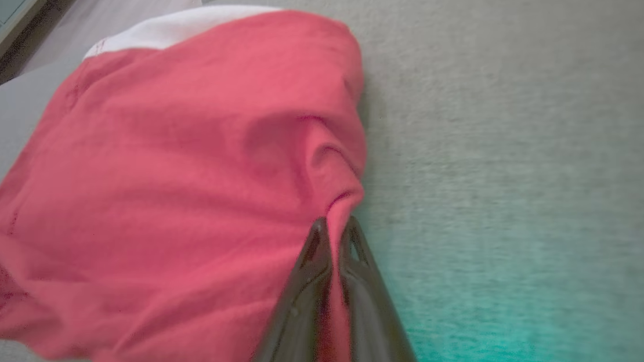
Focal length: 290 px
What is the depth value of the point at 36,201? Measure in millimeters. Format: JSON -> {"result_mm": 113}
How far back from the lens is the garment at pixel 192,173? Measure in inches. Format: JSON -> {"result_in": 4}
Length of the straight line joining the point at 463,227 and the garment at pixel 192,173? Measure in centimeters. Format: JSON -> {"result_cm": 10}
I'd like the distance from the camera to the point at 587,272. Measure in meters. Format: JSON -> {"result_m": 0.08}
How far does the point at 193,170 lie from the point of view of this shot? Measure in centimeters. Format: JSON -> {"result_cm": 10}
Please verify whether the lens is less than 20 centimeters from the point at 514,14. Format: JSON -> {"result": true}
